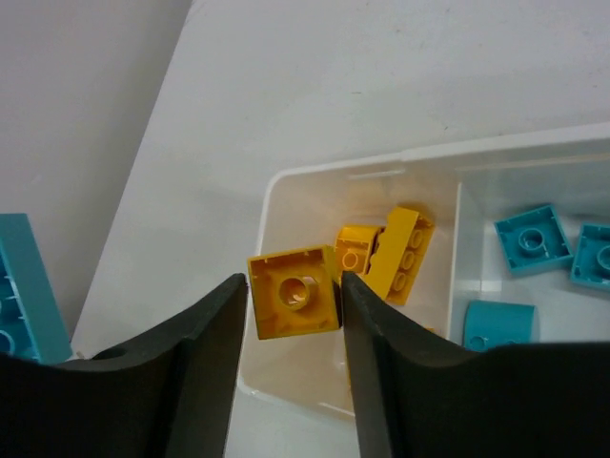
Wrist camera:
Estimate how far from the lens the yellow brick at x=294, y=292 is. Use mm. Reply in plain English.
About 141 millimetres from the camera.
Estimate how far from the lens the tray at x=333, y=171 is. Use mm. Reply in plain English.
About 231 millimetres from the camera.
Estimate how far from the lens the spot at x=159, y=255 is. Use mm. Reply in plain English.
About 487 millimetres from the camera.
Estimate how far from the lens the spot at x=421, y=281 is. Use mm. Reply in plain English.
About 266 millimetres from the camera.
